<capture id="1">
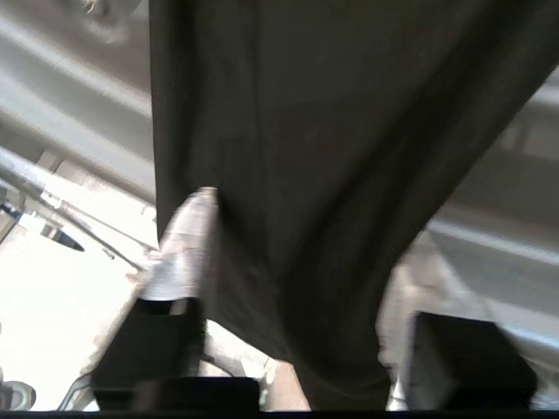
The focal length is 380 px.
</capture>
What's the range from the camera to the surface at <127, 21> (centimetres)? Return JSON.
{"answer_cm": 11}

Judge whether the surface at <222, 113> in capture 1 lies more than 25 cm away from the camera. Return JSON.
{"answer": false}

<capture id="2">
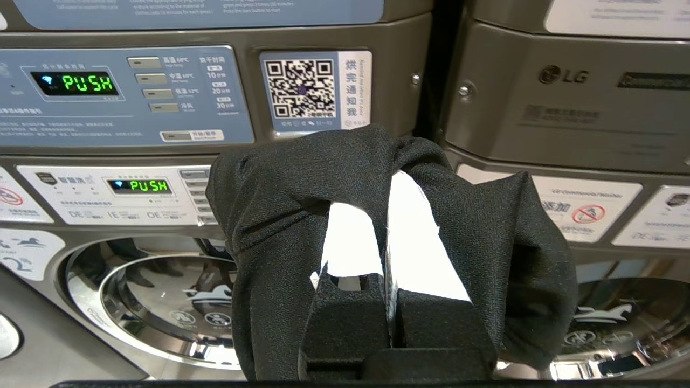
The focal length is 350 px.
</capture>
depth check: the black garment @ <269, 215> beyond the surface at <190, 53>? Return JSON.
{"answer": false}

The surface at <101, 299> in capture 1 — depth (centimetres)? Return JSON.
{"answer_cm": 138}

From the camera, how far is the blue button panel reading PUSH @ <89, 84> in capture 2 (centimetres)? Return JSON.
{"answer_cm": 32}

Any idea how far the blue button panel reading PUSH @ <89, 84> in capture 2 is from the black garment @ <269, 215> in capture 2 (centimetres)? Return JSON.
{"answer_cm": 30}

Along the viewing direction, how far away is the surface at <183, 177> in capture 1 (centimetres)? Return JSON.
{"answer_cm": 12}

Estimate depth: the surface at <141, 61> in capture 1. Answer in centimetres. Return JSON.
{"answer_cm": 12}

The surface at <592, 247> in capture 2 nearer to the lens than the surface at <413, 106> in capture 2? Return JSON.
{"answer": false}

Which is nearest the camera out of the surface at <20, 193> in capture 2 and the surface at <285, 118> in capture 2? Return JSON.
{"answer": "surface at <285, 118> in capture 2"}

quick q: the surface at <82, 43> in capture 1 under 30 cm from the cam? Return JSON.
{"answer": true}

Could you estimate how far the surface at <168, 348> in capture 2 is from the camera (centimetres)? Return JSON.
{"answer_cm": 79}

